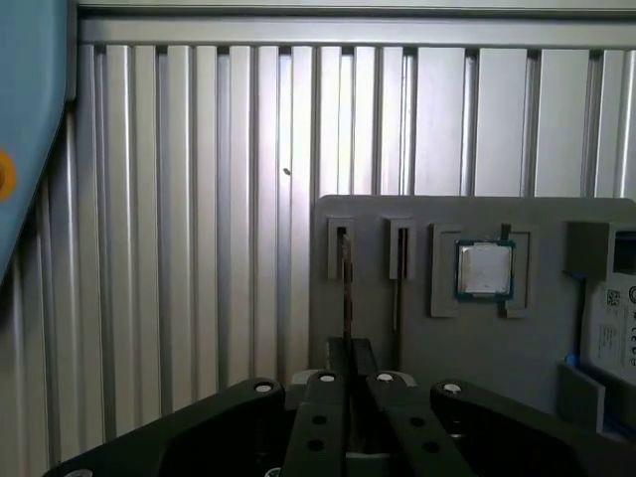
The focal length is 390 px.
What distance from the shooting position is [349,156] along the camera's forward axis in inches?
9.95

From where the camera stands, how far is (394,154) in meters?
0.25

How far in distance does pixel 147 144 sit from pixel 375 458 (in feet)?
0.77

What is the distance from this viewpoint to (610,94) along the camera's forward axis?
24.8 cm

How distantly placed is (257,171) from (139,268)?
0.10 m

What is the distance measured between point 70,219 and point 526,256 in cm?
29.3

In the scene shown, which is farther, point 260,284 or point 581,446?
point 260,284

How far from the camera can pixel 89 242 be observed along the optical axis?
0.26 m

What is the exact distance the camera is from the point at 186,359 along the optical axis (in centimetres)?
26.3

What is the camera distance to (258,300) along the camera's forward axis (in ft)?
0.85

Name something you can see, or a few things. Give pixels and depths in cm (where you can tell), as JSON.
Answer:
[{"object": "square silver processor chip", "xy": [486, 269], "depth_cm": 23.8}, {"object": "ribbed metal table", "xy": [200, 249], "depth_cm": 25.8}, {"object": "ram", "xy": [345, 288]}, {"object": "grey holder", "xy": [477, 348], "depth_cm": 25.3}]

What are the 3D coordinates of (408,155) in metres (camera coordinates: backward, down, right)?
(-0.252, -0.056, 0.058)

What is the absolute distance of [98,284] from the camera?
0.855 feet

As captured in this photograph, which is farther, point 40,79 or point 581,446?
point 40,79

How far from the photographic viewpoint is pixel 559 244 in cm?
24.6

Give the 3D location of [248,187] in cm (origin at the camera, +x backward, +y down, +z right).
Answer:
(-25.5, -3.6, -4.5)

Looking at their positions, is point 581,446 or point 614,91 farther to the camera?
point 614,91

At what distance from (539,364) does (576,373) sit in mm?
22
